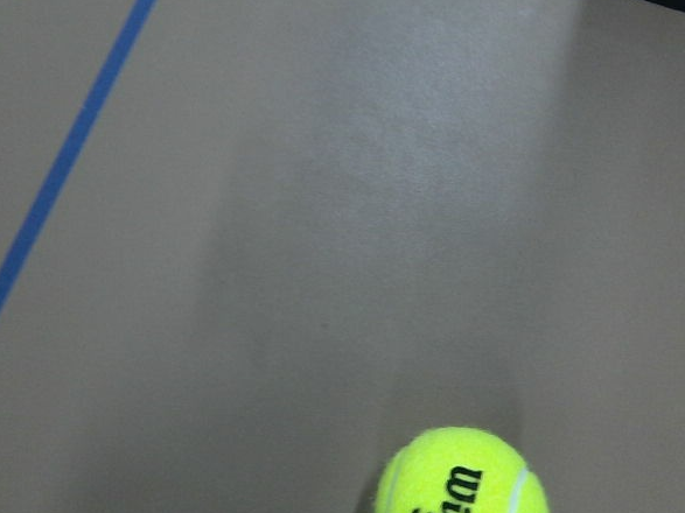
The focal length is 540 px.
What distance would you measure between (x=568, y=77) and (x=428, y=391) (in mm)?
193

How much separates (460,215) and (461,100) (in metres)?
0.066

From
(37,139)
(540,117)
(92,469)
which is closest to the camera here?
(92,469)

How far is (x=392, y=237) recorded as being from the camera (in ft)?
0.928

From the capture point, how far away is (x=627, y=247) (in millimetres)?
291

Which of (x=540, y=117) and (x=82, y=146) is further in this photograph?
(x=540, y=117)

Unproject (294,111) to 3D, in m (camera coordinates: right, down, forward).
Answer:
(-0.026, -0.079, 0.292)

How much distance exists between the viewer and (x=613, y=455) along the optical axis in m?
0.270

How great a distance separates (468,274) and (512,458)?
97 millimetres

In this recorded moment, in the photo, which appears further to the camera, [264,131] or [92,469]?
[264,131]

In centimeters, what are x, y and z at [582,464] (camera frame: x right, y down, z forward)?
(11.8, 10.2, 26.9)

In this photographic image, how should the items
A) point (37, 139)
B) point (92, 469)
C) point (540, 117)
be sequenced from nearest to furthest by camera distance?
point (92, 469) < point (37, 139) < point (540, 117)

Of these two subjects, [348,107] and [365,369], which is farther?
[348,107]

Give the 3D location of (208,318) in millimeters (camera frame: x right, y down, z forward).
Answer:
(-67, 31, 268)

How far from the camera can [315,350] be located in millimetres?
269

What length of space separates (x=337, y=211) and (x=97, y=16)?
0.569 feet

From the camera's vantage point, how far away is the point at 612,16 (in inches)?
12.45

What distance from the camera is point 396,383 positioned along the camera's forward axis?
26.9 centimetres

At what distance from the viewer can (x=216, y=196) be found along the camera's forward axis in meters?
0.280

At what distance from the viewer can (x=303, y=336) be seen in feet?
0.886

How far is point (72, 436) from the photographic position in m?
0.254

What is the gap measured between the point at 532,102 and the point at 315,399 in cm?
20.1

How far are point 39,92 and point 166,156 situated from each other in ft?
0.256
